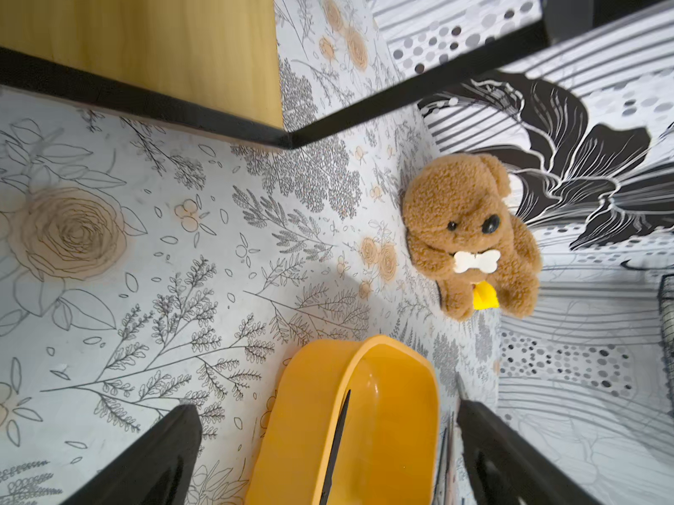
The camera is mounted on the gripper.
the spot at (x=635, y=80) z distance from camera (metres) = 0.373
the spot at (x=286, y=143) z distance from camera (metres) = 0.205
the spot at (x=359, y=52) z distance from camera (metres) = 0.312
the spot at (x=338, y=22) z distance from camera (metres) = 0.285
